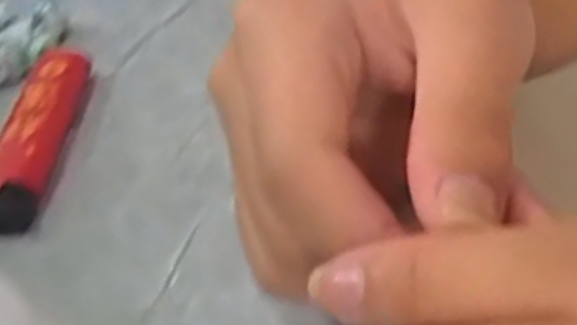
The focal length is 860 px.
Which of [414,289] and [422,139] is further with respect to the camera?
[422,139]

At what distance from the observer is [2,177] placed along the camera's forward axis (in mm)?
240

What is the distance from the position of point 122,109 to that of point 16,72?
1.78 inches

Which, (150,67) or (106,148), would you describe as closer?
(106,148)

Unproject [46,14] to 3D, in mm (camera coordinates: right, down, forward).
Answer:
(-86, -53, 312)

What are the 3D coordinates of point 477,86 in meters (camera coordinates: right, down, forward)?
(0.037, -0.015, 0.167)

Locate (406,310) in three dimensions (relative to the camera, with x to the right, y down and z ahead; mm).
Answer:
(19, 24, 140)

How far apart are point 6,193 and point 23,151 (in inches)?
0.66

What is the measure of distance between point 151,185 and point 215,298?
5.1 cm

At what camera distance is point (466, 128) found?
0.16 meters

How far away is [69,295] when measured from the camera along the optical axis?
0.22 metres

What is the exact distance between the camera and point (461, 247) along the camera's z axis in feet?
0.45

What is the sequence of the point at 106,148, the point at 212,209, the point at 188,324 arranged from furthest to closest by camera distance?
the point at 106,148 > the point at 212,209 > the point at 188,324

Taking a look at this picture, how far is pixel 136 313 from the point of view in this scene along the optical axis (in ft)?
0.69

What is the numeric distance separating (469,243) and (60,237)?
13.0 centimetres

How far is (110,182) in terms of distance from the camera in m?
0.25

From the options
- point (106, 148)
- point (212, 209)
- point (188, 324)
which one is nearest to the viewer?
point (188, 324)

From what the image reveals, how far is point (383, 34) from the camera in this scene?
0.18 metres

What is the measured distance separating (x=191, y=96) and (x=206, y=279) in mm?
84

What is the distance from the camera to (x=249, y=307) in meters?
0.21

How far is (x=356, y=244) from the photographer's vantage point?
0.508ft

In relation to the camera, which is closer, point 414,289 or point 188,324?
point 414,289
